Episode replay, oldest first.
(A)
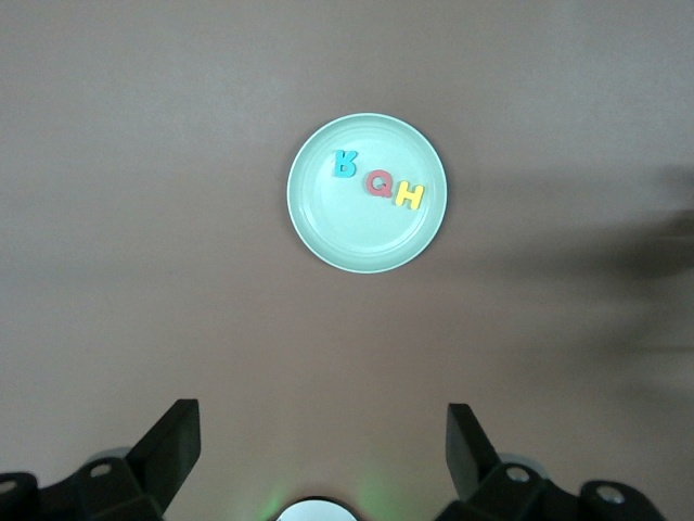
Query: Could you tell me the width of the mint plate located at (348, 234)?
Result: Around 20.2 centimeters
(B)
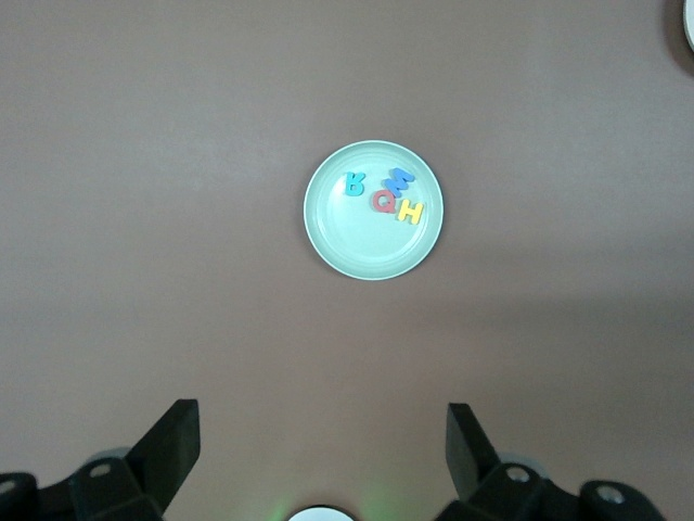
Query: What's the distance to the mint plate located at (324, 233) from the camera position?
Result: Around 62.7 centimeters
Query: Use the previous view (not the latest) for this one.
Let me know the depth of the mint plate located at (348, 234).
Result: Around 56.2 centimeters
